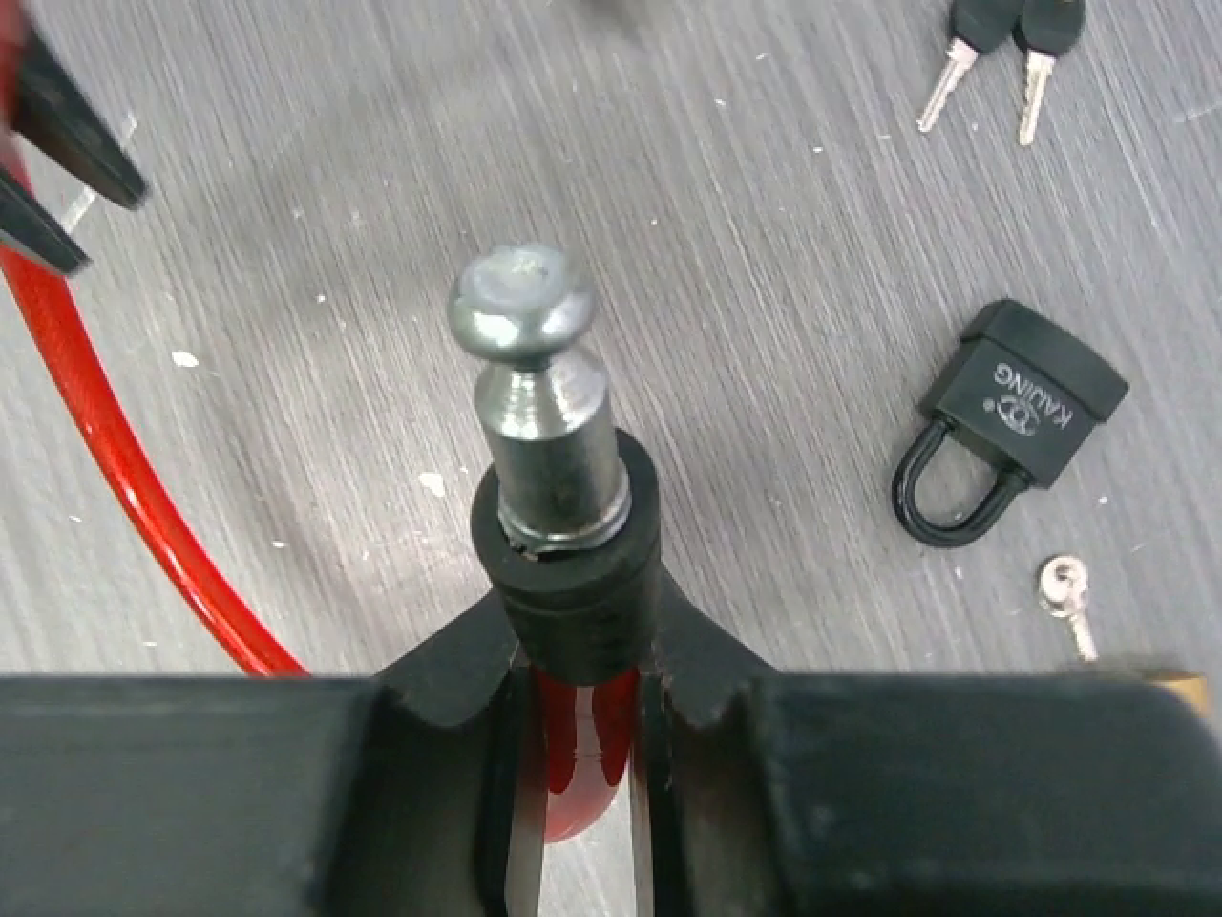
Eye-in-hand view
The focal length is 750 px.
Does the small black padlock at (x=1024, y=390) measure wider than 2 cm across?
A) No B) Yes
B
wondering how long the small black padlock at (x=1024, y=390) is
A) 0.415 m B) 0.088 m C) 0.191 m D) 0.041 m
B
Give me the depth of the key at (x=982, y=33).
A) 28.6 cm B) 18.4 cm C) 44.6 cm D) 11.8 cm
A
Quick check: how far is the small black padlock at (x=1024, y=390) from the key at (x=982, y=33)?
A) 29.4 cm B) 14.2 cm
B
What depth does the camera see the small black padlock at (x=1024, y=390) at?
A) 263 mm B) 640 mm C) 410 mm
A
